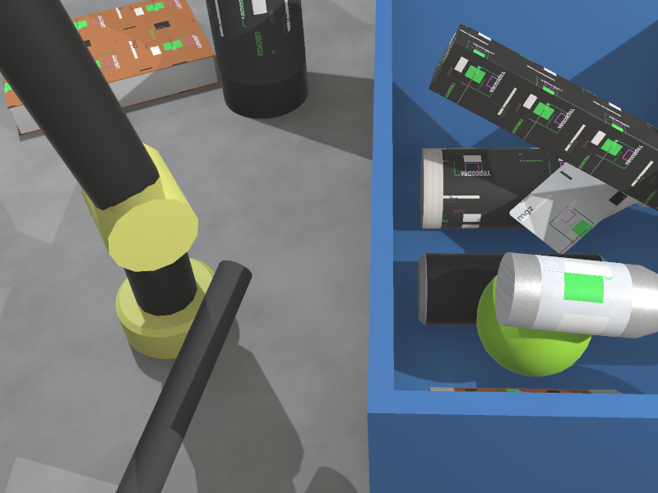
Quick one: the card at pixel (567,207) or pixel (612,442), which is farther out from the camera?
the card at pixel (567,207)
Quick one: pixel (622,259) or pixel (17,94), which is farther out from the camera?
pixel (622,259)
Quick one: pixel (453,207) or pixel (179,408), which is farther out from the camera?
pixel (453,207)
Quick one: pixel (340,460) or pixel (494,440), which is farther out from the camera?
pixel (340,460)
